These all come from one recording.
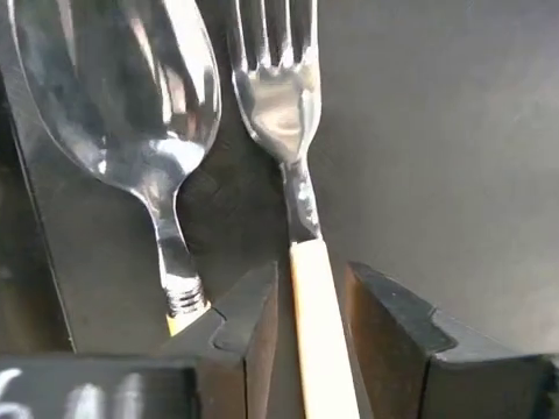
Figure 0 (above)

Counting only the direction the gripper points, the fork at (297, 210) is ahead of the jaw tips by 13mm.
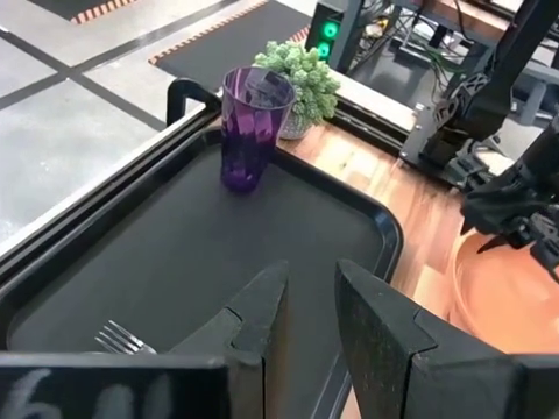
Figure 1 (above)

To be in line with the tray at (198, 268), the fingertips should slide 113mm to the left.
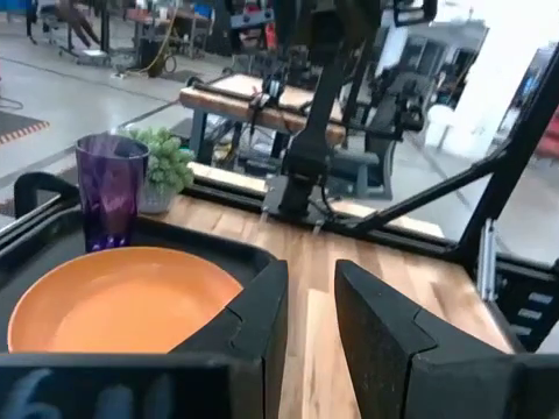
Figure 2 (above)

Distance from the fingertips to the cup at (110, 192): 437mm.
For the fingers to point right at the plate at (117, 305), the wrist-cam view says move down.
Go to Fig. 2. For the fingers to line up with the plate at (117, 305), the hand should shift 210mm to the left.
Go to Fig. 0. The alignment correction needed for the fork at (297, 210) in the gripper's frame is 5mm to the left and 16mm up.
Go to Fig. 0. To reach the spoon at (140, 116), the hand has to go left.
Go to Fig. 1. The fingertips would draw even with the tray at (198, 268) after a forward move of 318mm.
